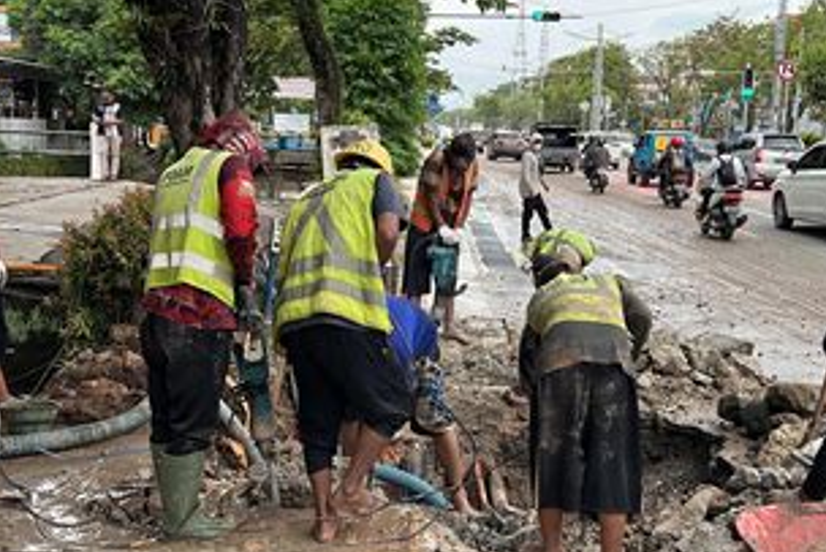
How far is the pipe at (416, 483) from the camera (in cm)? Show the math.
Edge pixels: (375, 463), (448, 508)
Physical size ≈ 39.4 cm
Size in the image = √((448 − 375)² + (508 − 463)²) = 86 px
Focal length ≈ 1090 px
Depth = focal length × physical size / size in the image = 1090 × 39.4 / 86 = 499.4 cm
